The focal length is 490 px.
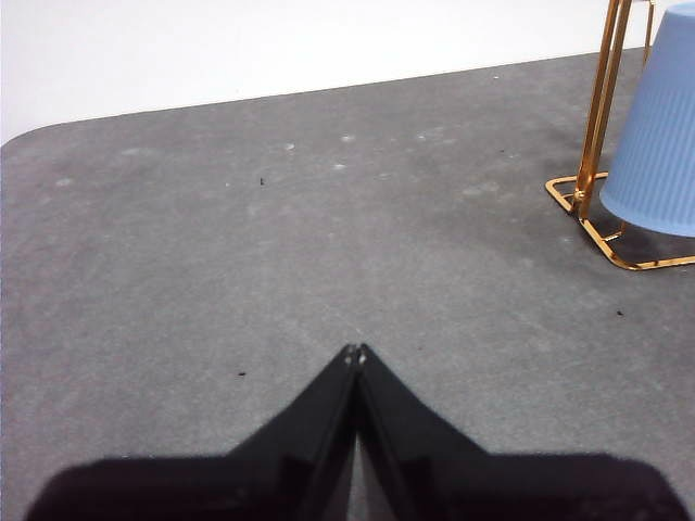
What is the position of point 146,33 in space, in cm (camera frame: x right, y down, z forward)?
(-26.9, -29.4, 63.7)

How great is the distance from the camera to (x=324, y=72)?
0.692 metres

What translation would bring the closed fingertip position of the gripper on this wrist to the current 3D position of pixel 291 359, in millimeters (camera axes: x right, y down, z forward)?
(-36, 29, 149)

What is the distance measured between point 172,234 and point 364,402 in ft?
1.128

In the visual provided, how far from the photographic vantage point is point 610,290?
0.304 meters

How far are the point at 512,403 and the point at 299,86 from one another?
0.575 m

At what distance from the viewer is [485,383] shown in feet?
0.840

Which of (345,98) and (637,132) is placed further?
(345,98)

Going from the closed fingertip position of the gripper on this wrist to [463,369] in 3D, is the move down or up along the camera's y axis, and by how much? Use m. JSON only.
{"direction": "down", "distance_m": 0.031}

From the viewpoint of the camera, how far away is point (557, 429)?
0.757 ft

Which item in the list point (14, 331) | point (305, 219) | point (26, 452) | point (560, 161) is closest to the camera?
point (26, 452)

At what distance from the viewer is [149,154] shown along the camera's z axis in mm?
558

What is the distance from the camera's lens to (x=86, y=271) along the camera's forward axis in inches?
14.71

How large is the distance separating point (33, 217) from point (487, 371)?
426 mm

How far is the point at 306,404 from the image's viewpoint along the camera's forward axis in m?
0.095

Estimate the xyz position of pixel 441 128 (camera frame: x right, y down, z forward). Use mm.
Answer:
(94, -145, 539)

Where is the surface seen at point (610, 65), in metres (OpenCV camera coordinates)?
(0.155, -0.119, 0.301)

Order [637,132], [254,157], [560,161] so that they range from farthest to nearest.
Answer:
[254,157] → [560,161] → [637,132]

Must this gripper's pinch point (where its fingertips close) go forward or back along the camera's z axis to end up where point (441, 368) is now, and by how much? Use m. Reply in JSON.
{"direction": "forward", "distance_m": 0.134}

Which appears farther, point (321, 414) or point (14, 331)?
point (14, 331)

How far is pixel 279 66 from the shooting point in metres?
0.680

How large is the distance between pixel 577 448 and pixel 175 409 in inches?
7.80

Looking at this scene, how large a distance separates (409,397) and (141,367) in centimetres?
23.6

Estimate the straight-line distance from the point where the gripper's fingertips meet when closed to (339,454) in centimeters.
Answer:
3.5

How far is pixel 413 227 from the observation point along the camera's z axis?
15.03 inches

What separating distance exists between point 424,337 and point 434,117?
35.2 centimetres
